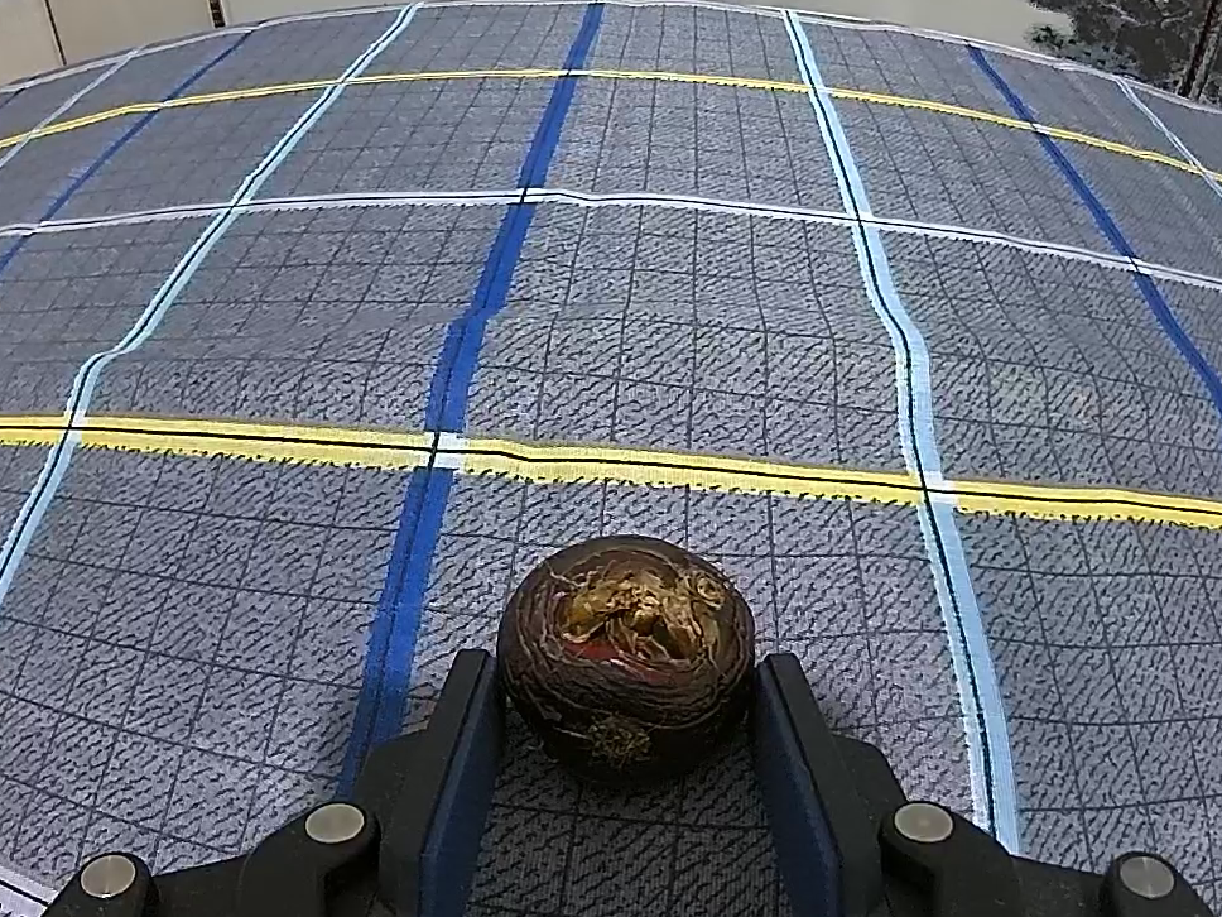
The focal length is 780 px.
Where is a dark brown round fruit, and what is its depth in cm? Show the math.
Position in the image: (624, 649)
Endpoints: (549, 558), (711, 753)
Apparent size = sqrt((711 - 549)**2 + (753 - 558)**2) = 254 px
True size ~ 3.8 cm
Distance from the camera = focal length * true size / apparent size = 780 * 3.8 / 254 = 11.7 cm
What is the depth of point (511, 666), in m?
0.111
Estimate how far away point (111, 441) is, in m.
0.162
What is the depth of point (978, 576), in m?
0.141
